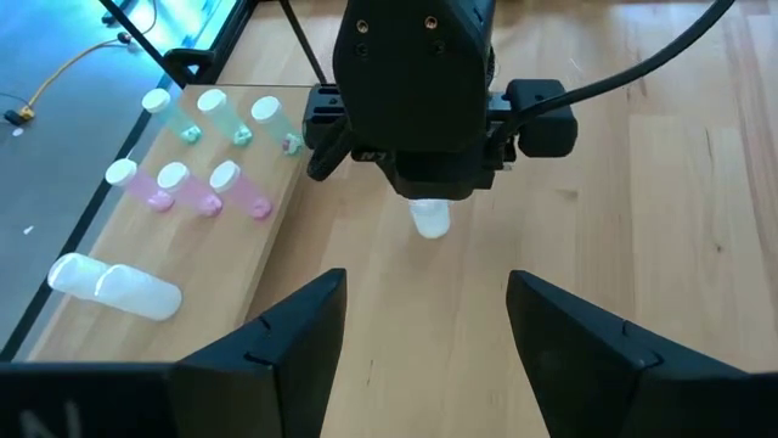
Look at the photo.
Which direction on screen, down or up, brings the small white cylindrical bottle at column 130, row 291 to the small pink white-capped medicine bottle at column 190, row 190?
=> up
Horizontal centring check: should the small pink white-capped medicine bottle at column 190, row 190 move left or right, with the camera held still?
=> right
Is a gripper opening of 2.9 inches wide enough to fit around the small white cylindrical bottle at column 130, row 291?
=> yes
